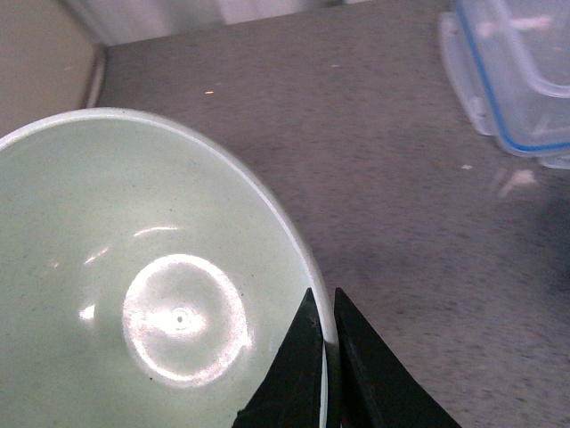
If you measured straight from the surface at (x=353, y=341) to the surface at (x=146, y=47) with a ruler, what would you get (centimetres)? Reply in plain English.
The distance separating the surface at (x=353, y=341) and the surface at (x=146, y=47) is roughly 49.3 centimetres.
Which is nearer to us in this shot, the surface at (x=122, y=217) or the surface at (x=353, y=341)? Reply in plain English.
For the surface at (x=122, y=217) versus the surface at (x=353, y=341), closer to the camera is the surface at (x=353, y=341).
what is distance of the surface at (x=441, y=206) to the camera
(in centimetres) Reply in plain English.
The estimated depth of the surface at (x=441, y=206) from the camera is 27.8 centimetres.
